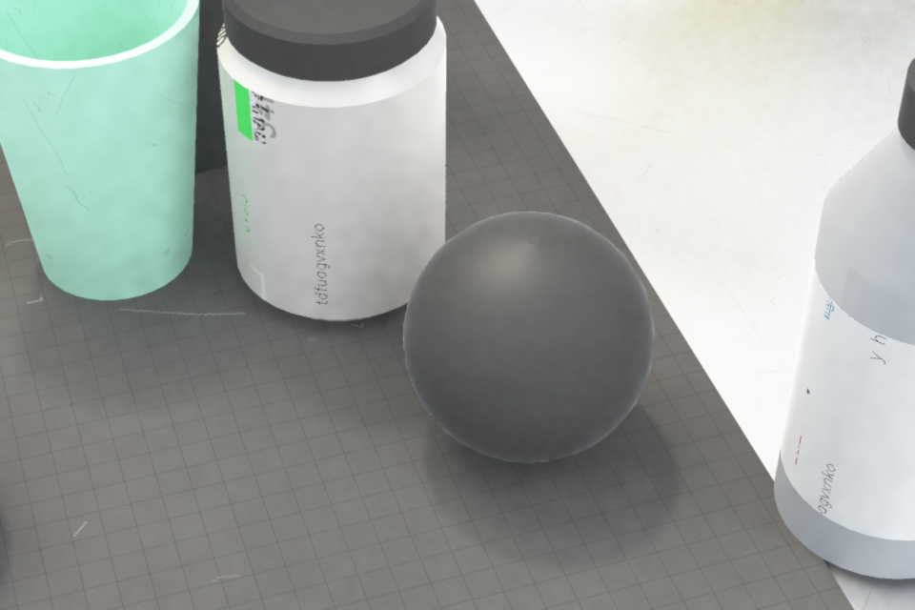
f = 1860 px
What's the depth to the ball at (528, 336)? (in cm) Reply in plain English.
About 46.2 cm.
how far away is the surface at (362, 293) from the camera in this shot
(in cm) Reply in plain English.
53.5 cm from the camera.
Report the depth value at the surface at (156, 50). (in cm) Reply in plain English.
The depth is 49.7 cm.
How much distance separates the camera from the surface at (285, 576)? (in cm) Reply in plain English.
The camera is 47.7 cm from the surface at (285, 576).
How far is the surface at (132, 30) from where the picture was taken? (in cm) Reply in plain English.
It's 54.9 cm away.
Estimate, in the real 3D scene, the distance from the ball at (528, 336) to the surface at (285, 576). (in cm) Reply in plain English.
Roughly 8.8 cm.
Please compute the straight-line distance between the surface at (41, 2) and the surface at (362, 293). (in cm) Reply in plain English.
Just about 12.6 cm.
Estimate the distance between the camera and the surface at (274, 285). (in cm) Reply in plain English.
53.9 cm from the camera.
